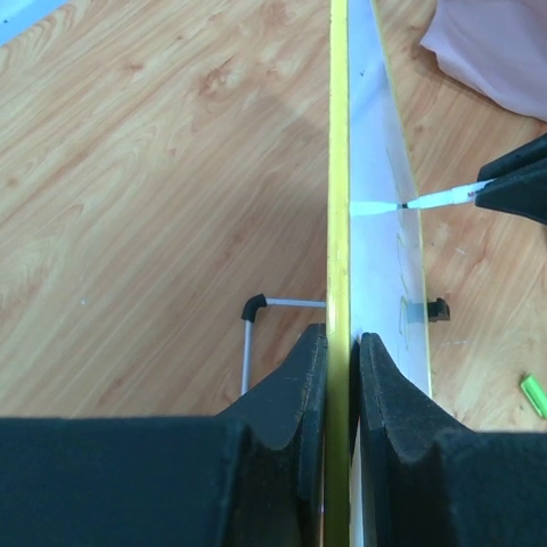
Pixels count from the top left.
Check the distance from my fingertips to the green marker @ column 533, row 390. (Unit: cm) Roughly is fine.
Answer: 33 cm
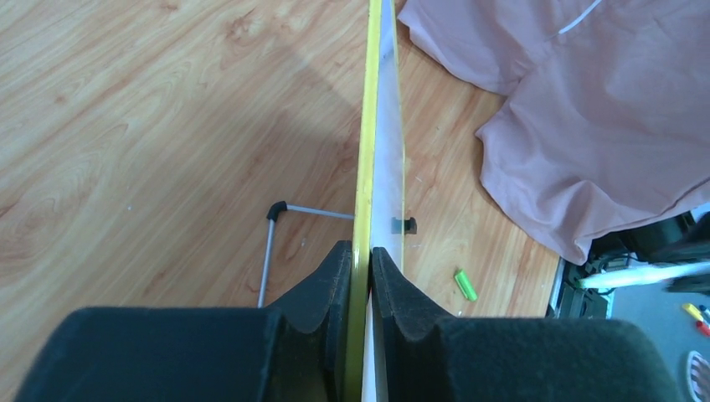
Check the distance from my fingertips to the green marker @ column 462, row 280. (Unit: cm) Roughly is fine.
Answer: 34 cm
